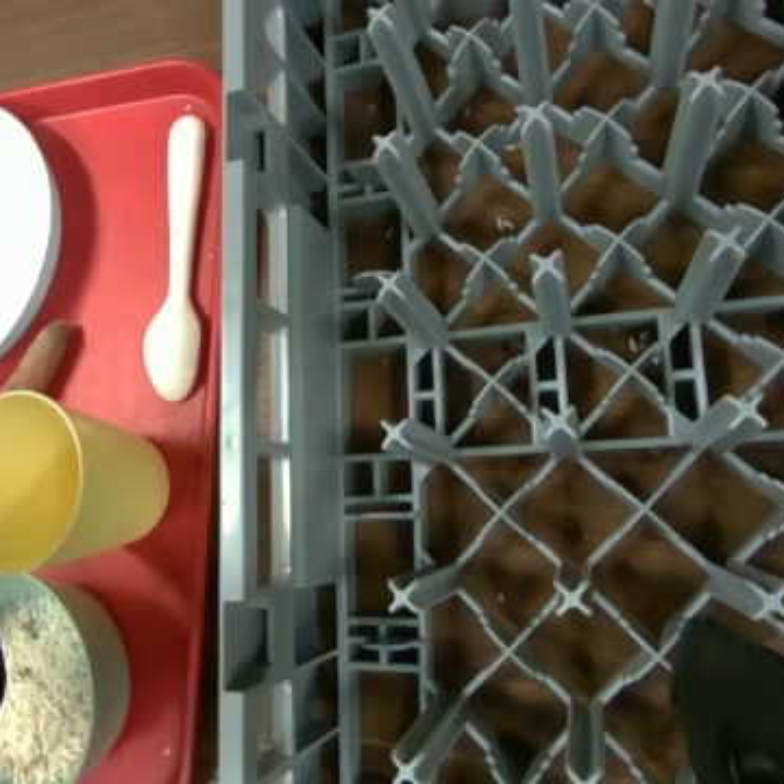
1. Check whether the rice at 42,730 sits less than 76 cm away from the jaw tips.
yes
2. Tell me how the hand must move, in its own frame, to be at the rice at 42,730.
left 14.9 cm, then down 23.0 cm, then forward 17.6 cm
